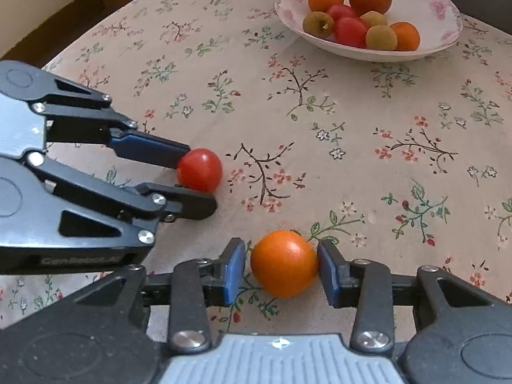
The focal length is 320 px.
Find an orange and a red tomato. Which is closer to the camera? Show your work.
Orange: pixel (285, 264), depth ~ 13.1 cm
Red tomato: pixel (198, 169), depth ~ 18.2 cm
Compare the depths: 13.1 < 18.2
Closer to the camera: orange
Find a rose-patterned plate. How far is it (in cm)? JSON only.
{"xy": [418, 4], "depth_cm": 28.0}
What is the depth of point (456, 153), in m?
0.194
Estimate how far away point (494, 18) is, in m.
0.265
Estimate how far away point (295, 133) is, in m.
0.219
